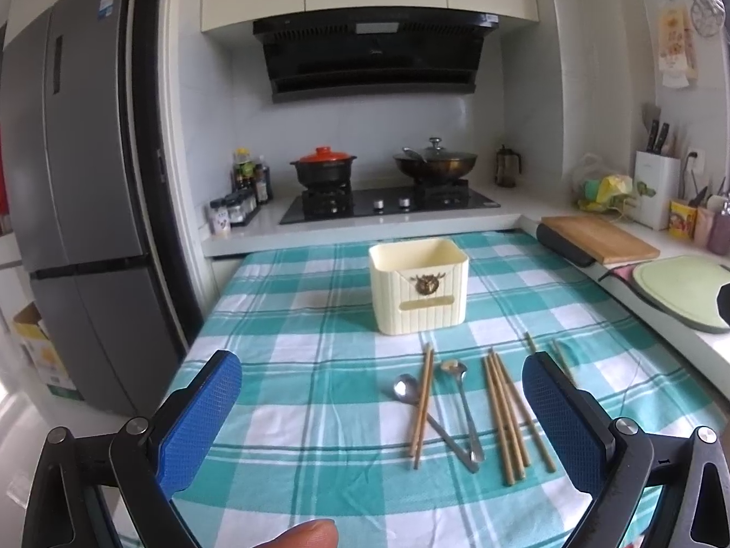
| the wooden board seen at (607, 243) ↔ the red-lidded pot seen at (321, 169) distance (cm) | 93.3 |
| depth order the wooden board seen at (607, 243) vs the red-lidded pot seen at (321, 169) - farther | red-lidded pot |
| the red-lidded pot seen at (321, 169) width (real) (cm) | 20.1 |
